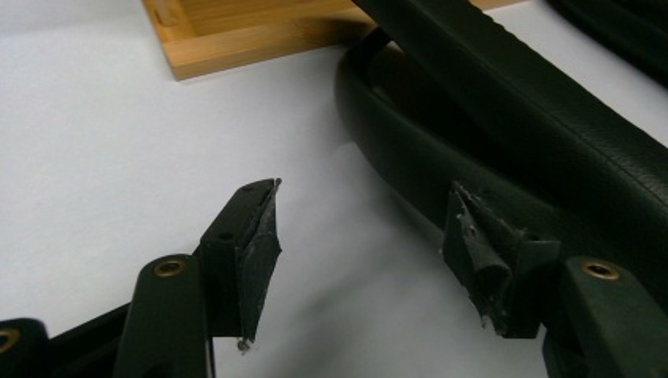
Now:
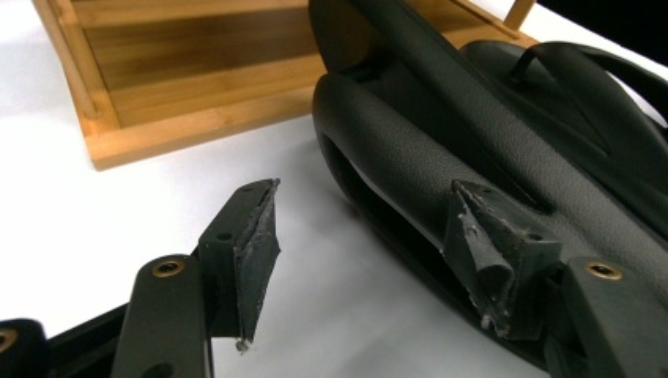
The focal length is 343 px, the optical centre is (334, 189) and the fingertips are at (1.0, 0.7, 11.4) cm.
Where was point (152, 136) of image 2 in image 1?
[230, 45]
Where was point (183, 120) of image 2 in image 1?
[260, 30]
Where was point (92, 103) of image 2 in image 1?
[166, 8]
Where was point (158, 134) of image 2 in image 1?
[236, 43]
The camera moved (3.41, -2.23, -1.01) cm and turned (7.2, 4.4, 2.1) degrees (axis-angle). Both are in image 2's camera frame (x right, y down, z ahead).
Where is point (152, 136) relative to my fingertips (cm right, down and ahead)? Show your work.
Match in image 1: (230, 45)
Lens distortion: small
Without the rotation = (230, 45) rotated by (-7.2, -4.4, -2.1) degrees = (201, 95)
Parallax in x = 201 - 152 = 49 px
Pixels from centre = 201 - 334 = -133 px
Depth = (focal length * move right - pixels from centre * move ahead) / parallax = (343 * 3.41 - (-133) * (-1.01)) / 49 = (1169.63 - 134.33) / 49 = 1035.3 / 49 = 21.1 cm
Right of the camera = (x - centre x) * depth / focal length = (152 - 334) * 21.1 / 343 = -11.2 cm
Down from the camera = (y - centre y) * depth / focal length = (136 - 189) * 21.1 / 343 = -3.3 cm
From the fingertips = (right, down, depth) - fingertips = (-11.2, -3.3, 21.1) - (1.0, 0.7, 11.4) = (-12.2, -4.0, 9.7) cm
If I closed now, would that point be between the fingertips? no
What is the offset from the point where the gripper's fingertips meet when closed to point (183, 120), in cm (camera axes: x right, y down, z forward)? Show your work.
Match in image 1: (260, 30)
Lens distortion: small
Without the rotation = (260, 30) rotated by (-7.2, -4.4, -2.1) degrees = (231, 80)
Parallax in x = 231 - 183 = 48 px
Pixels from centre = 231 - 334 = -103 px
Depth = (focal length * move right - pixels from centre * move ahead) / parallax = (343 * 3.41 - (-103) * (-1.01)) / 48 = (1169.63 - 104.03) / 48 = 1065.6 / 48 = 22.2 cm
Right of the camera = (x - centre x) * depth / focal length = (183 - 334) * 22.2 / 343 = -9.8 cm
Down from the camera = (y - centre y) * depth / focal length = (120 - 189) * 22.2 / 343 = -4.5 cm
From the fingertips = (right, down, depth) - fingertips = (-9.8, -4.5, 22.2) - (1.0, 0.7, 11.4) = (-10.8, -5.2, 10.8) cm
If I closed now, would that point be between the fingertips? no
